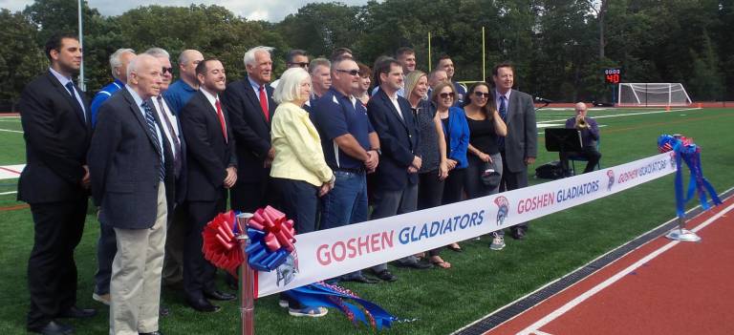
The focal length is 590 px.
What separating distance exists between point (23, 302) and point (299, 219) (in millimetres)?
2176

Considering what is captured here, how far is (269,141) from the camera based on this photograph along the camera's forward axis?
4.73 meters

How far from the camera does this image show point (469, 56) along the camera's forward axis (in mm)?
60312

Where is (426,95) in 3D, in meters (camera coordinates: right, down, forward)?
(0.59, -0.71, 5.79)

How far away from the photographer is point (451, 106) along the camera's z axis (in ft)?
19.7

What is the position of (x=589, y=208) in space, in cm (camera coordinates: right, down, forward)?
(308, 57, 816)

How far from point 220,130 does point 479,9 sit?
60088 mm

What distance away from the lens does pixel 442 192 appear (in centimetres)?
585

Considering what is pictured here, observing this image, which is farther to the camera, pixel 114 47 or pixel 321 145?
pixel 114 47

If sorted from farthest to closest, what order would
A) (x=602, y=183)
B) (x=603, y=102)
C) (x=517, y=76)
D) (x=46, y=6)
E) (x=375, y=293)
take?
(x=46, y=6)
(x=517, y=76)
(x=603, y=102)
(x=602, y=183)
(x=375, y=293)

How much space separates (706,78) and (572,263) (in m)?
49.7

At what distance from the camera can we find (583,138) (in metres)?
10.3

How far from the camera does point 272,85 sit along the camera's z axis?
533 centimetres

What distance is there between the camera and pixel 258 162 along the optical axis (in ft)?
15.7

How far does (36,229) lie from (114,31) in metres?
55.1

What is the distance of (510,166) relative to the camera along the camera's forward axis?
6.54 meters

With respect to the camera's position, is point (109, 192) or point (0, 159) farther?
point (0, 159)

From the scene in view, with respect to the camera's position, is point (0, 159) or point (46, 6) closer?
point (0, 159)

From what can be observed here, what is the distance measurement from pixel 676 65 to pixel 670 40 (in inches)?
102

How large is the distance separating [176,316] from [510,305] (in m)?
2.44

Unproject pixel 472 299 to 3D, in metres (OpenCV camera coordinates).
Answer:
(0.82, 1.02, 4.56)

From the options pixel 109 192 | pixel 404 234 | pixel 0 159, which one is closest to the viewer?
pixel 109 192

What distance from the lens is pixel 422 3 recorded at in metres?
64.1
